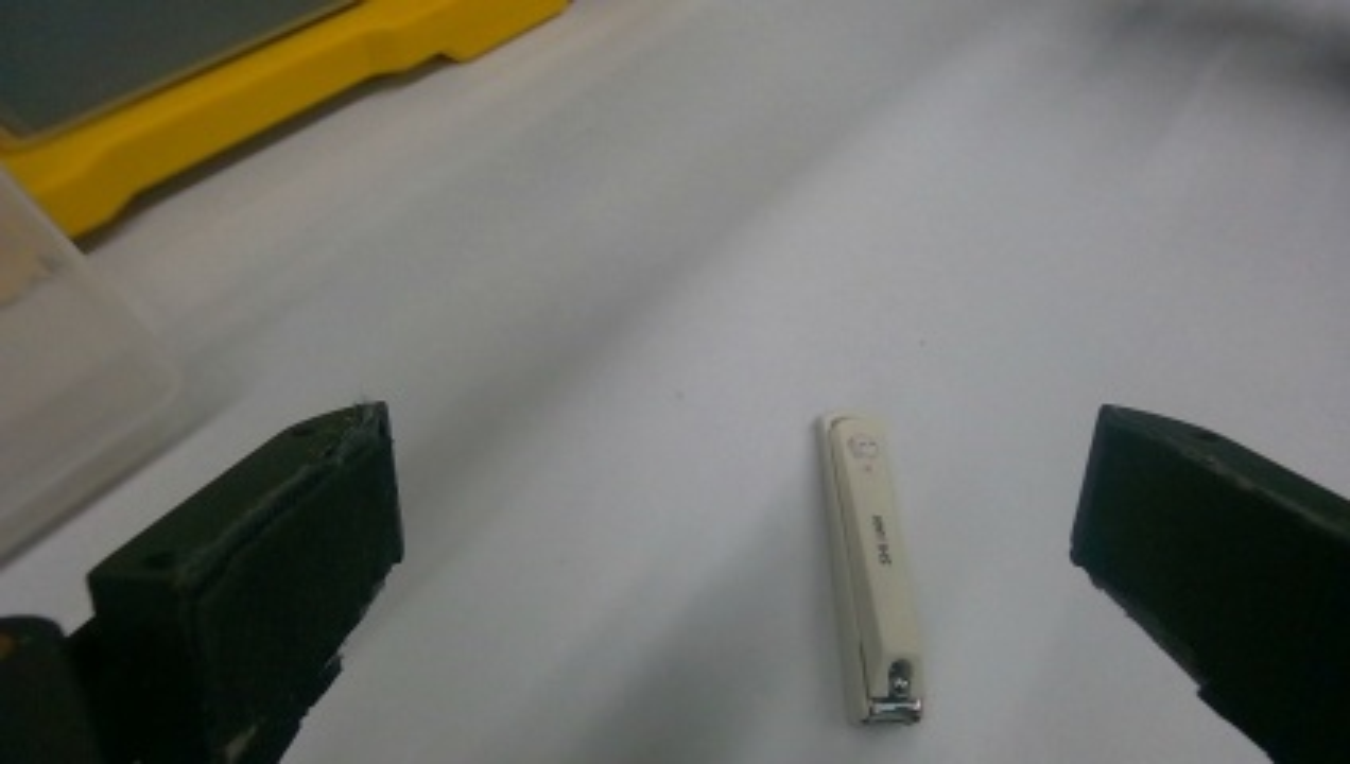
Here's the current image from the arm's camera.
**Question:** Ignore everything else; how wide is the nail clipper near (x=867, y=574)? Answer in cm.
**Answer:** approx. 1.6 cm

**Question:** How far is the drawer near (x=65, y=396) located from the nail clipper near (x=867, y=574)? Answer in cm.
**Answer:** approx. 18.7 cm

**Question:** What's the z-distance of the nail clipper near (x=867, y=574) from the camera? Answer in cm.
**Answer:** approx. 14.6 cm

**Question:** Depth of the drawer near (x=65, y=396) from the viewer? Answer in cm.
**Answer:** approx. 16.0 cm

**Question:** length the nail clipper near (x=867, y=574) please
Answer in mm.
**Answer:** approx. 70 mm

